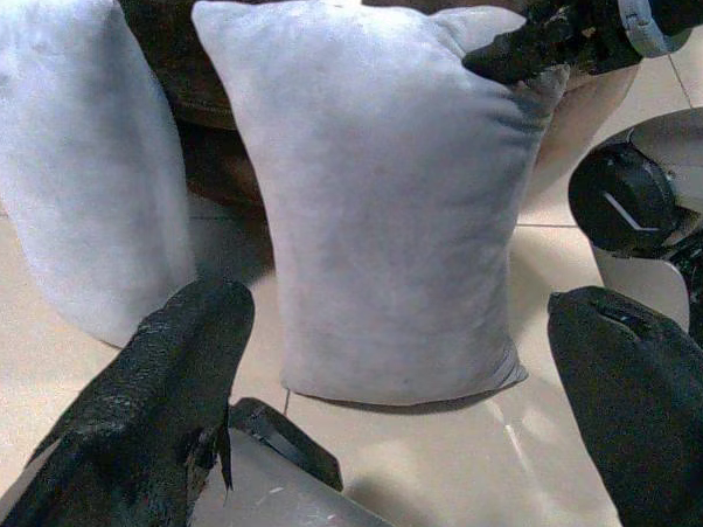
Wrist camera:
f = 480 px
**Question:** Which would the camera see as farther away: the spot at pixel (171, 363) or the spot at pixel (383, 244)?
**Answer:** The spot at pixel (383, 244).

**Question:** Give me the range from the camera to the spot at pixel (575, 342). Answer in centimeters.
**Answer:** 9.1 cm.

**Question:** Could you estimate how far the spot at pixel (607, 244) is from the camera in centimeters?
**Answer:** 36.8 cm.

